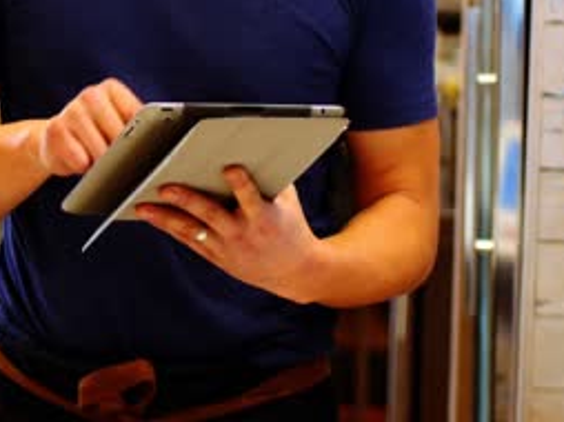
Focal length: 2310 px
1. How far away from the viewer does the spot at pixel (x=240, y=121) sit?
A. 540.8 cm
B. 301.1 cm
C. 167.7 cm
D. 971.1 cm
C. 167.7 cm
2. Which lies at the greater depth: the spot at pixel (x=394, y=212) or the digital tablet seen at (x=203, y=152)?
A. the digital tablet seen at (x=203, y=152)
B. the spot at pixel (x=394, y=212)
B. the spot at pixel (x=394, y=212)
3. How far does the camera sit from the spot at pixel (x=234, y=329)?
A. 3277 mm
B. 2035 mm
B. 2035 mm
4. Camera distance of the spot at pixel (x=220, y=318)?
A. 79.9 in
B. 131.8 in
A. 79.9 in
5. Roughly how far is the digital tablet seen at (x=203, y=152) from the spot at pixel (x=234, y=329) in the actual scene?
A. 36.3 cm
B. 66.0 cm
A. 36.3 cm
